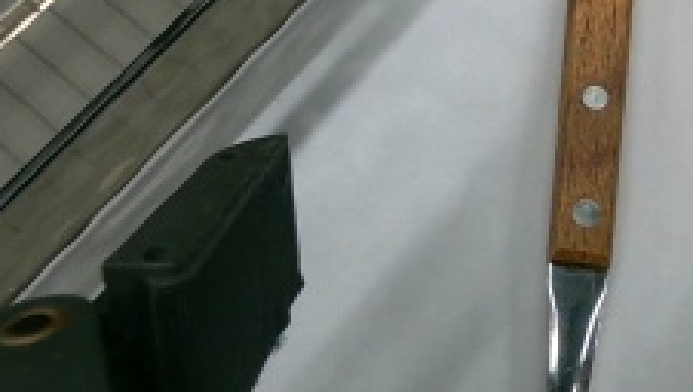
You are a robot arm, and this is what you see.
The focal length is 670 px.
Q: Okay, the spot at pixel <436, 271> versus the spot at pixel <222, 246>: which one's closer to the camera?
A. the spot at pixel <222, 246>
B. the spot at pixel <436, 271>
A: A
Q: Let me check the distance from the spot at pixel <498, 313> to the spot at pixel <418, 194>.
A. 6 centimeters
B. 1 centimeter
C. 2 centimeters
D. 3 centimeters
A: D
Q: Estimate depth: the spot at pixel <418, 194>.
A. 15 centimeters
B. 33 centimeters
C. 71 centimeters
A: A
Q: Check if the spot at pixel <237, 362> is closer to camera than the spot at pixel <532, 375>.
A. Yes
B. No
A: A
Q: Straight-line distance, the spot at pixel <436, 271> to the spot at pixel <550, 240>? Roughly is fine.
A: 3 centimeters
